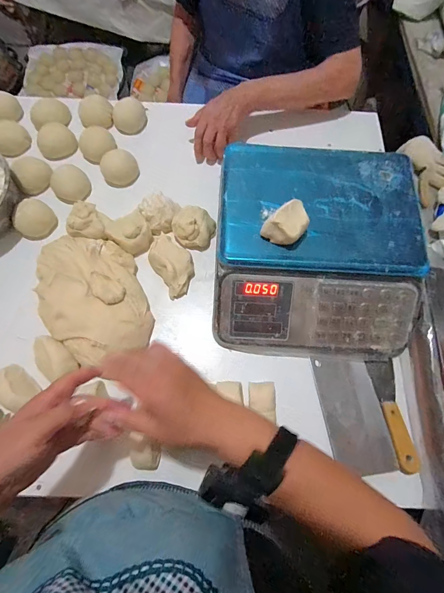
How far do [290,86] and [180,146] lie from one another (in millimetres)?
274

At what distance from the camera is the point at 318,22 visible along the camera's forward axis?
665 millimetres

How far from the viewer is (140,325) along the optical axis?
50.0 cm

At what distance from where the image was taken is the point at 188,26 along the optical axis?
33.92 inches

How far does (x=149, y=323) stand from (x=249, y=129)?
0.46 m

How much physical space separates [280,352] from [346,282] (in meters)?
0.15

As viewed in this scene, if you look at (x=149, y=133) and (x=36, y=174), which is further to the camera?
(x=149, y=133)

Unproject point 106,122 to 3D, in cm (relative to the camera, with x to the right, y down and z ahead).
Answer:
(-25.4, -38.2, 67.3)

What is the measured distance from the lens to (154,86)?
64.27 inches

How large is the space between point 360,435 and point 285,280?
0.894 feet

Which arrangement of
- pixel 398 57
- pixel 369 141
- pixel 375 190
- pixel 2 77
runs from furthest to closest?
pixel 2 77 → pixel 398 57 → pixel 369 141 → pixel 375 190

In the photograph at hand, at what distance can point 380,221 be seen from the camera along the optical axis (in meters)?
0.49

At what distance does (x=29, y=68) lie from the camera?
1629 millimetres

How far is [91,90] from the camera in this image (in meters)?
1.67

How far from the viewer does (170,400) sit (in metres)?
0.29

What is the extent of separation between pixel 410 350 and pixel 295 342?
0.655 feet

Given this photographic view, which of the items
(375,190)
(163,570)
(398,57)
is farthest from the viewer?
(398,57)

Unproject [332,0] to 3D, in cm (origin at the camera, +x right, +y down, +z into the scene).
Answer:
(22.6, -60.8, 63.1)

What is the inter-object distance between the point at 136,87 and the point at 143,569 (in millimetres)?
1948

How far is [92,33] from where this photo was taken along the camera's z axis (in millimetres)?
1864

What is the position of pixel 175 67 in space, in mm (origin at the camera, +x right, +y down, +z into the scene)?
(-136, -674, 904)

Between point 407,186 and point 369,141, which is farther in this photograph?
point 369,141

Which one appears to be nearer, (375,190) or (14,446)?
(14,446)
